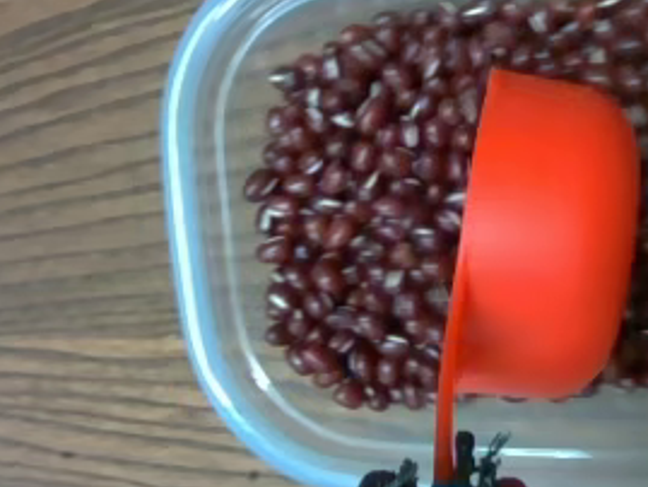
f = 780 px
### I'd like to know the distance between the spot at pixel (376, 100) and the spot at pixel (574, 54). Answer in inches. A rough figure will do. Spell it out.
Two inches.

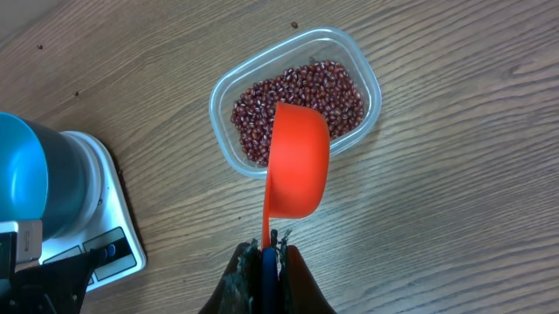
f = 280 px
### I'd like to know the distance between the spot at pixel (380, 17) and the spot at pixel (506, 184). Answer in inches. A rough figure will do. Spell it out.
Nine inches.

